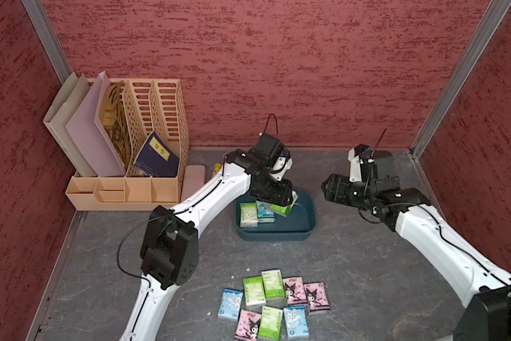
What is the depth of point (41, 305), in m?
0.920
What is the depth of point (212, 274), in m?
0.929
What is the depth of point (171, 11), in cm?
88.2
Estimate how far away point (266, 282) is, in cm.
88.7
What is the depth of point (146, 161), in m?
1.023
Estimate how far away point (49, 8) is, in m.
0.882
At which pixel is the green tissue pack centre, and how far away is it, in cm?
(272, 280), 88.4 cm
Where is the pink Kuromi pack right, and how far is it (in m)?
(316, 293), 0.868 m
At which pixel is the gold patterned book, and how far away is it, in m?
(115, 121), 1.037 m
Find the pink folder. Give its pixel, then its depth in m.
(97, 153), 1.023 m
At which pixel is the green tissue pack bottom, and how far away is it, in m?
(271, 321), 0.822 m
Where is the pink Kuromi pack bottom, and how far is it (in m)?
(248, 323), 0.819 m
